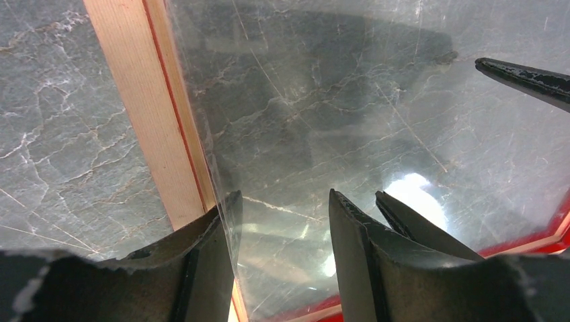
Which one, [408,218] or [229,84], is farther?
[408,218]

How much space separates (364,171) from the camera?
173 mm

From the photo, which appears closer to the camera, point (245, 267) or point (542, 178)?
point (245, 267)

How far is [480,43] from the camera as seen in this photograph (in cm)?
14.8

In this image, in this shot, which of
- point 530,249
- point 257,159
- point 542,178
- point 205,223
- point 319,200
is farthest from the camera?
point 530,249

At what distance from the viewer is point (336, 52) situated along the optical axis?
0.425 feet

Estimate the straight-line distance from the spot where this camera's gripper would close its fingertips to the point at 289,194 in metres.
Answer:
0.017

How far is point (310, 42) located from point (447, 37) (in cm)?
7.0

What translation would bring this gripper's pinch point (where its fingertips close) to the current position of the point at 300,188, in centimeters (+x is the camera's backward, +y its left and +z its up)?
(-1.7, -0.8, 0.3)

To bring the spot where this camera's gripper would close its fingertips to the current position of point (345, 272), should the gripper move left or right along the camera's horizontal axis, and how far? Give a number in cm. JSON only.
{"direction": "right", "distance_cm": 2.2}

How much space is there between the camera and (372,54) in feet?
0.442

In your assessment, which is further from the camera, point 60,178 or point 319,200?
point 319,200

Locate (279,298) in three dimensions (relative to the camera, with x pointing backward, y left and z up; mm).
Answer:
(-219, 8, -103)

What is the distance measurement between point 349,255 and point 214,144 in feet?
0.258

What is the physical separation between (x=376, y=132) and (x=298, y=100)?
0.050 m

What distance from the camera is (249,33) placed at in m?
0.116

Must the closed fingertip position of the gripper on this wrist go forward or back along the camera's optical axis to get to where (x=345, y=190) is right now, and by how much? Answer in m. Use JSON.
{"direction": "forward", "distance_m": 0.028}

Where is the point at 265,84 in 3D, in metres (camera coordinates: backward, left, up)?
(-0.128, 0.011, 0.034)

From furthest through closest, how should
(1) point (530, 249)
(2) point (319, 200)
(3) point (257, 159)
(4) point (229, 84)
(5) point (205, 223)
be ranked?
(1) point (530, 249)
(2) point (319, 200)
(3) point (257, 159)
(4) point (229, 84)
(5) point (205, 223)

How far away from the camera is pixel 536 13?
0.483ft

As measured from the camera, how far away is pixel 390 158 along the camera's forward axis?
173 millimetres

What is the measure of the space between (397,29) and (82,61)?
129 mm

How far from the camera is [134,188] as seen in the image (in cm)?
13.7

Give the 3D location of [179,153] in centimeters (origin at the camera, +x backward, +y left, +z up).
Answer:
(-11.9, 4.5, 0.3)

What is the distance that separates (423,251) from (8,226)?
6.74 inches

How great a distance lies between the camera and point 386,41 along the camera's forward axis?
0.437ft
